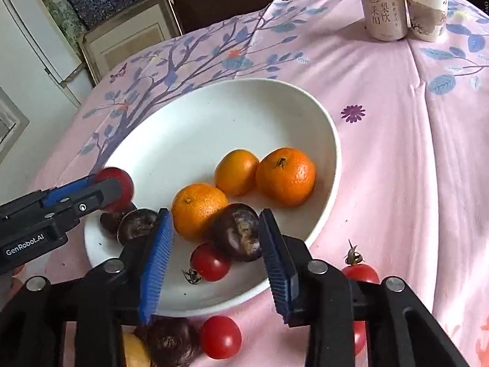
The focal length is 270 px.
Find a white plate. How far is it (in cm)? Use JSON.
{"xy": [176, 149], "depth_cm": 31.5}
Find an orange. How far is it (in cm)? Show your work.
Pixel: (284, 177)
Opposite edges: (261, 161), (312, 190)
Apparent size = √((312 − 261)² + (190 − 161)²) = 59 px
Physical size ≈ 4.3 cm
Distance from the camera = focal length × physical size ÷ apparent size = 270 × 4.3 ÷ 59 = 19.7 cm
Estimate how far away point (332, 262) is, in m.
0.163
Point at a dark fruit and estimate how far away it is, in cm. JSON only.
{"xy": [236, 224], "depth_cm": 16.9}
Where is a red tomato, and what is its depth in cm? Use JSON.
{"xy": [219, 334], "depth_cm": 14.1}
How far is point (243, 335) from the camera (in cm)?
15.4
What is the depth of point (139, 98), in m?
0.480
